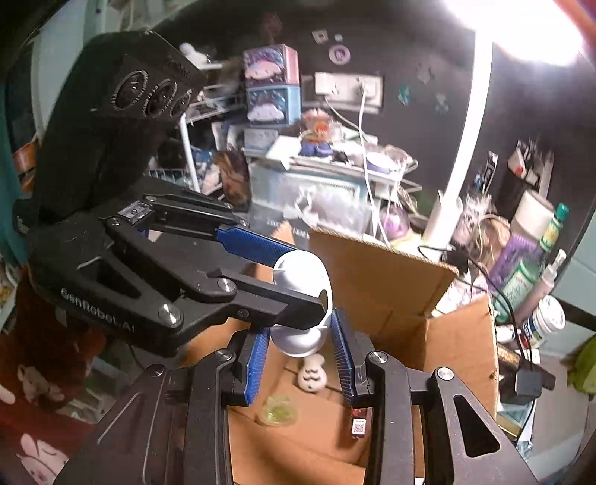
<question>What's the length of the vector from the point at (300,221) to the point at (229,371)?
a) 0.696 meters
b) 0.354 meters
c) 1.368 meters</question>
<answer>b</answer>
<question>how much further is the point at (273,441) than the point at (229,371) from the cam
a) 0.072 meters
b) 0.120 meters</question>
<answer>b</answer>
<question>Where along the depth axis is the point at (420,327), counting from the camera?
a) 0.284 meters
b) 0.199 meters</question>
<answer>b</answer>
